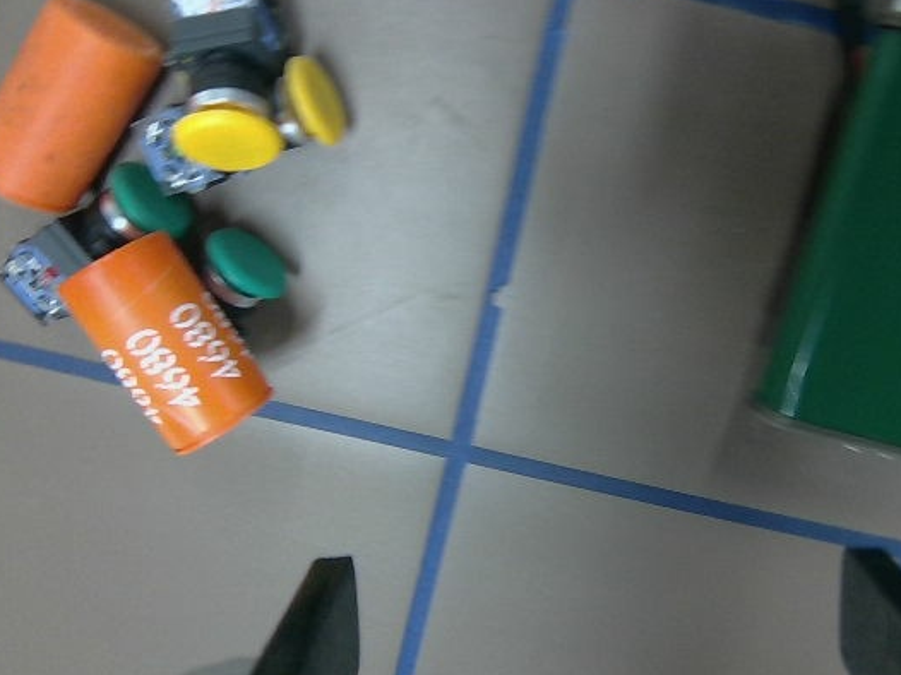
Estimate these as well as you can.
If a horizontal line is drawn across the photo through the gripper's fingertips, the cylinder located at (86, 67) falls above it.
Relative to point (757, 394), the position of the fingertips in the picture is lower.
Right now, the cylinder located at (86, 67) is 10.9 in from the gripper tips.
